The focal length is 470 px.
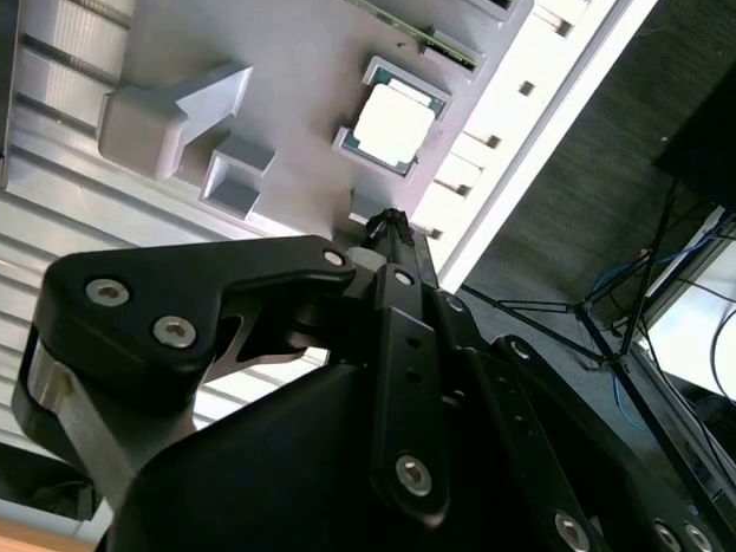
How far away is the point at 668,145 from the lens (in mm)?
1148

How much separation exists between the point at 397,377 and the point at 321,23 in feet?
0.881

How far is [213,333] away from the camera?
0.079 m

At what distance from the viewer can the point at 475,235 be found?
0.361 metres

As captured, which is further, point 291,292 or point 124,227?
point 124,227

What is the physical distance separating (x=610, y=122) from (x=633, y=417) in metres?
1.061

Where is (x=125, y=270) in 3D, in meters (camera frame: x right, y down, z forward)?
(-0.043, -0.001, 0.082)

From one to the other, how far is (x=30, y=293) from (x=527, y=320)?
1.053 m

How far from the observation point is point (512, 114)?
0.316 m

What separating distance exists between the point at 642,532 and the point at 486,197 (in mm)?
288

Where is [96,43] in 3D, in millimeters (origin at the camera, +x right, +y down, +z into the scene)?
(-176, -151, 299)

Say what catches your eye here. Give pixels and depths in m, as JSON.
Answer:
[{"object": "cpu", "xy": [391, 124], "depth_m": 0.300}]

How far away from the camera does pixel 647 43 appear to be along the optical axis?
102.6 cm

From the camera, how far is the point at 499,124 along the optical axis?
320 millimetres

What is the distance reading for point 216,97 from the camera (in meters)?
0.255

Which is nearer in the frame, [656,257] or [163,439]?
[163,439]

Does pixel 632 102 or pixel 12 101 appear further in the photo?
pixel 632 102

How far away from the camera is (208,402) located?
456 mm
